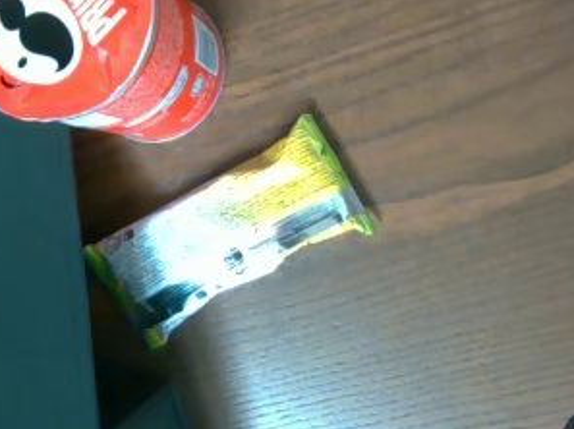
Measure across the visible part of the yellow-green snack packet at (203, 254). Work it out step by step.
True span ~ 11.5 cm
Edges: (122, 304), (342, 171)
Span in the image = sqrt((342 - 122)**2 + (304 - 171)**2) = 257 px
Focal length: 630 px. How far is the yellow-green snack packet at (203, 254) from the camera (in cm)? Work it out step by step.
Distance from the camera = focal length * true span / span in the image = 630 * 11.5 / 257 = 28.2 cm
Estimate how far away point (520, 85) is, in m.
0.26
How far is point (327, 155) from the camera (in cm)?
26.5
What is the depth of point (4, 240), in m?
0.27
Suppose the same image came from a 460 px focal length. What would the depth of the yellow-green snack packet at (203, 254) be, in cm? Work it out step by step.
Distance from the camera = focal length * true span / span in the image = 460 * 11.5 / 257 = 20.6 cm
